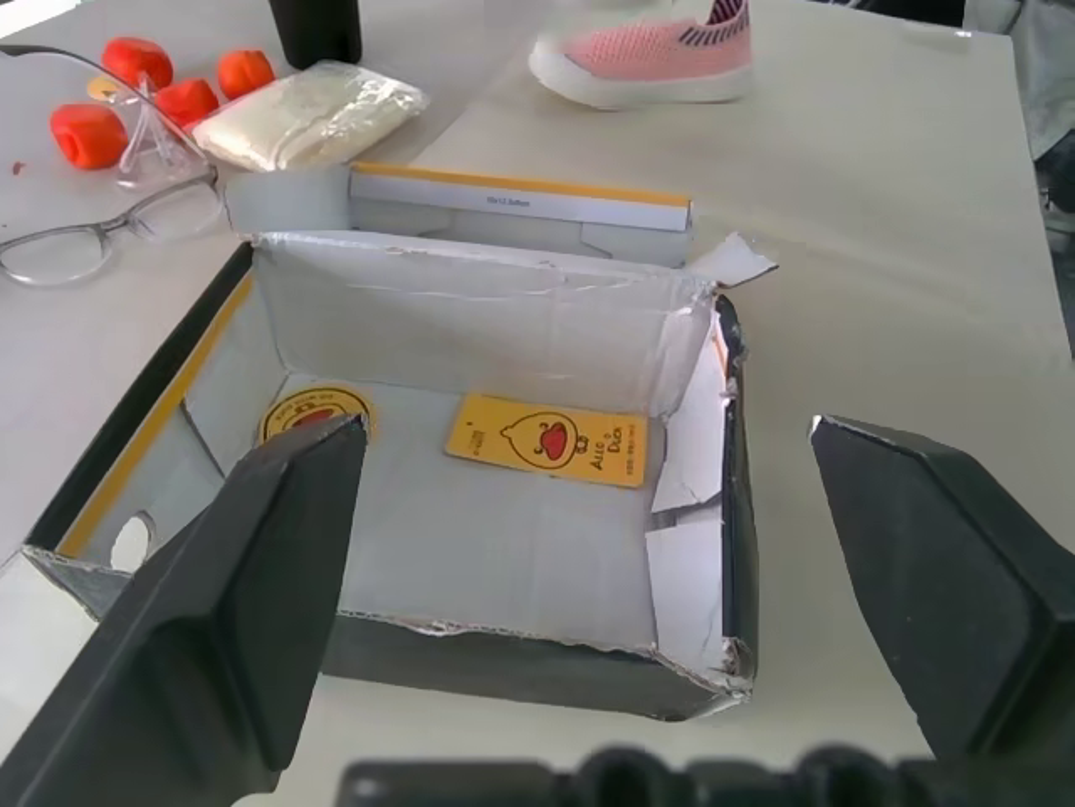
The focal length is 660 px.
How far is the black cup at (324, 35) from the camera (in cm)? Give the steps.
True size ≈ 5.2 cm
Edges: (279, 35), (360, 35)
Apparent size = 360 − 279 = 81 px
Depth = focal length × true size ÷ apparent size = 660 × 5.2 ÷ 81 = 42.4 cm
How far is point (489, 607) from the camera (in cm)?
21.1
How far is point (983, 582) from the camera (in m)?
0.06
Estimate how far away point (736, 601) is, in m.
0.15
